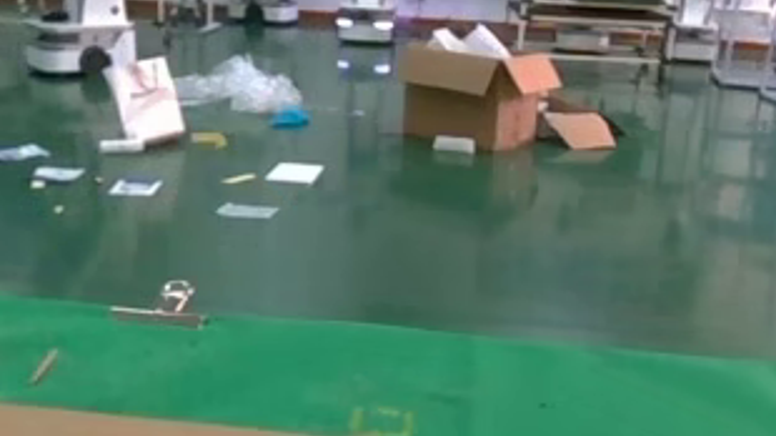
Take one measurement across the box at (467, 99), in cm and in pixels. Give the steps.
Real span ~ 56.2 cm
Endpoints: (406, 94), (535, 105)
Span in pixels = sqrt((535 - 406)**2 + (105 - 94)**2) = 129 px
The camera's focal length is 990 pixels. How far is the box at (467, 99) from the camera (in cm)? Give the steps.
Distance from the camera = focal length * real span / span in pixels = 990 * 56.2 / 129 = 431.3 cm
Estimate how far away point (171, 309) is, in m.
0.783
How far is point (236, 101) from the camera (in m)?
4.591
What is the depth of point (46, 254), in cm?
292.3
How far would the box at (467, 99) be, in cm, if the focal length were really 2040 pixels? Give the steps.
Distance from the camera = focal length * real span / span in pixels = 2040 * 56.2 / 129 = 888.7 cm
